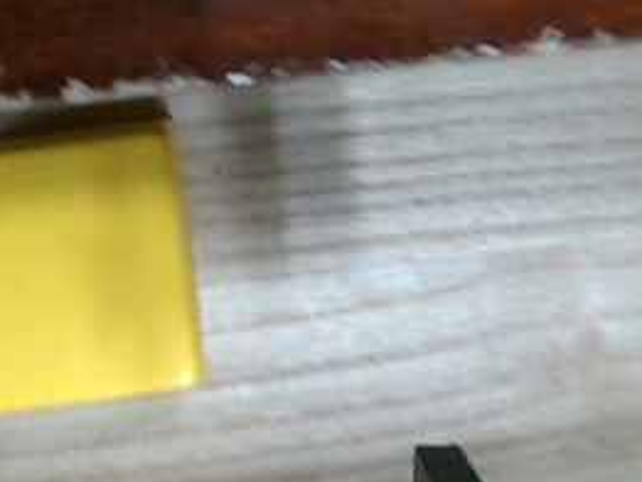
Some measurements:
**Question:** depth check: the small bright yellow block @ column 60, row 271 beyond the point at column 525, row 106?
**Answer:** No

